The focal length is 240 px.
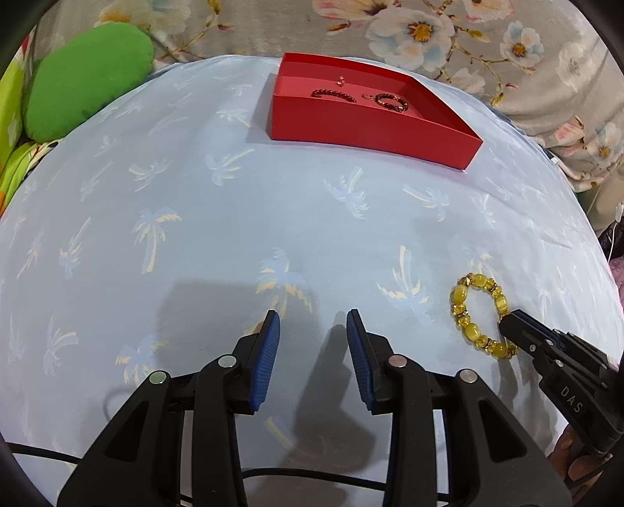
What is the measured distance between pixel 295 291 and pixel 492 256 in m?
0.183

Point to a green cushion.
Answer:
(85, 78)

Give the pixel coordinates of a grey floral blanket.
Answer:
(468, 35)

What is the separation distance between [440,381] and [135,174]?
0.264 metres

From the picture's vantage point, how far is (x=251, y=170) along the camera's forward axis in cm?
18.6

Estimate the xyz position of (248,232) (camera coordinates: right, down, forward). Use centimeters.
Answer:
(-4.3, -1.4, 15.5)

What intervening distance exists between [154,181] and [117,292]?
101mm

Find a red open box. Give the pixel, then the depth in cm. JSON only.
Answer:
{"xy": [374, 129], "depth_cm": 20.6}

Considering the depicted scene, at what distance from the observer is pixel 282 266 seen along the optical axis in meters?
0.146

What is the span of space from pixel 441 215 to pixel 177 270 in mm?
213

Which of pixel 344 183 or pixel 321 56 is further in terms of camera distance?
pixel 321 56

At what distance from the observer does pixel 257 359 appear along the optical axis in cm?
8.1

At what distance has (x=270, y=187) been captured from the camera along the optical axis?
0.178 meters

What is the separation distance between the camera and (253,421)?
0.318 feet

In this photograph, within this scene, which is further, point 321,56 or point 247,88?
point 321,56

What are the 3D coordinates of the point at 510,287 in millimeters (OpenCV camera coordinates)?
(180, 31, 162)

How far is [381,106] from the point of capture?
1.029 ft

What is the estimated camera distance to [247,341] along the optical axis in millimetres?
93

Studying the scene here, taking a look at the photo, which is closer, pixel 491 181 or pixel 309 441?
pixel 309 441

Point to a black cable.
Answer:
(46,454)

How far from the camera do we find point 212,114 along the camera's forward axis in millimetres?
231
